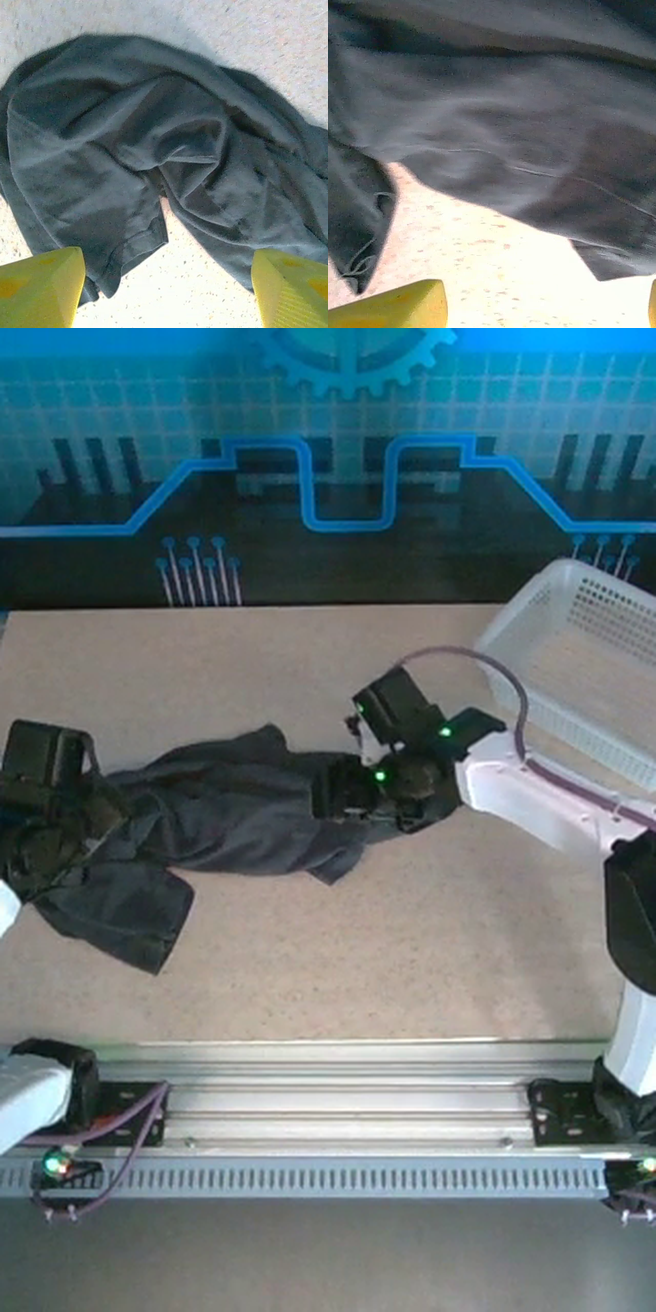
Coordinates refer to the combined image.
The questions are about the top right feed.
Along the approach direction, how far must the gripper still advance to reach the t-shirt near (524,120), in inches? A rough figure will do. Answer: Approx. 4 inches
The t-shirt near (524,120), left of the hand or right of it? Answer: Left
